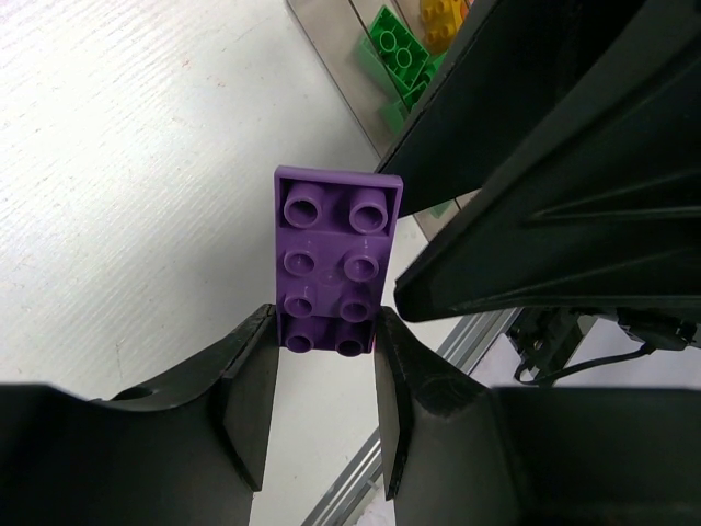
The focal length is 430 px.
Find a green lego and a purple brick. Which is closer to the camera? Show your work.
Green lego: at (402, 54), depth ≈ 29.7 cm
Purple brick: at (334, 216), depth ≈ 11.3 cm
Depths: 11.3 < 29.7
Closer: purple brick
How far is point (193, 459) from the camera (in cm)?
6.4
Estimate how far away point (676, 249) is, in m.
0.095
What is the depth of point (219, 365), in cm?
9.1
